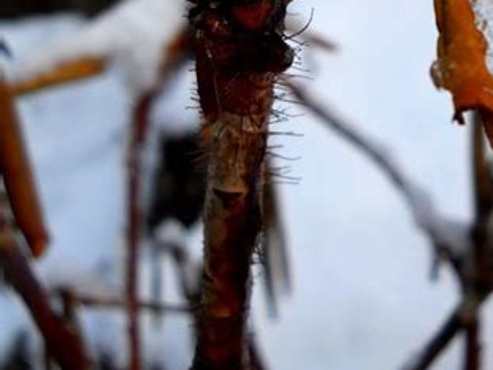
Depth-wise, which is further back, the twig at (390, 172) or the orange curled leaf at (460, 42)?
twig
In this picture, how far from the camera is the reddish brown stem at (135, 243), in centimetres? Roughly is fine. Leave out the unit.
39
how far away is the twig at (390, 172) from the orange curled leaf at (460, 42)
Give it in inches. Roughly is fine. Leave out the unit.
9
